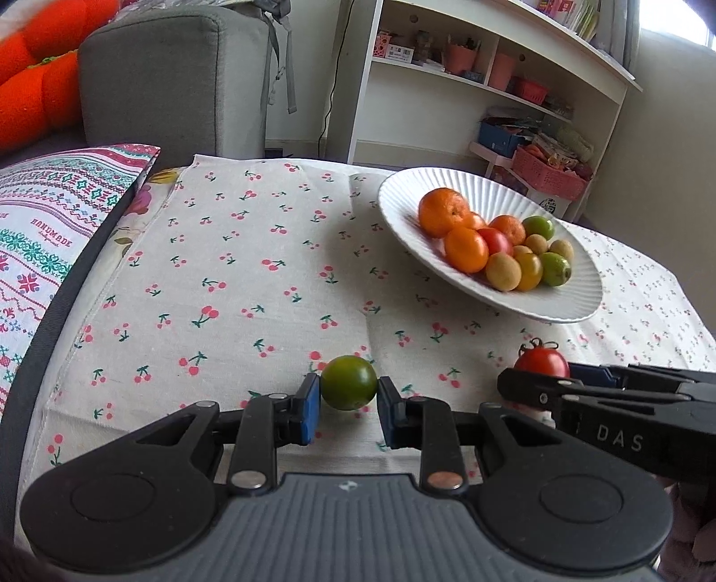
range to the surface at x=90, y=285: 19.2 cm
distance camera to the surface at x=218, y=258: 23.3 cm
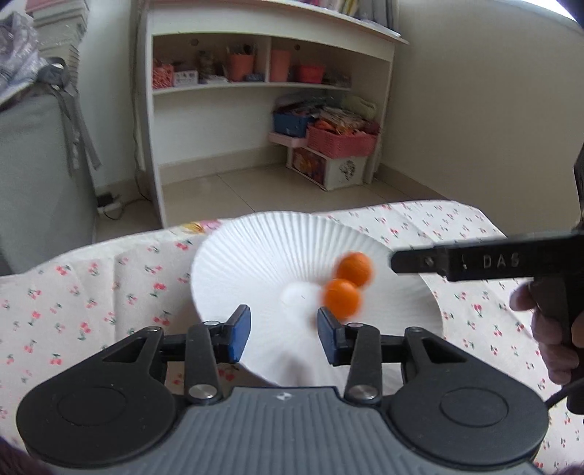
range to the surface at x=170, y=415: 4.9 cm
distance camera to the surface at x=260, y=175: 125.4 cm
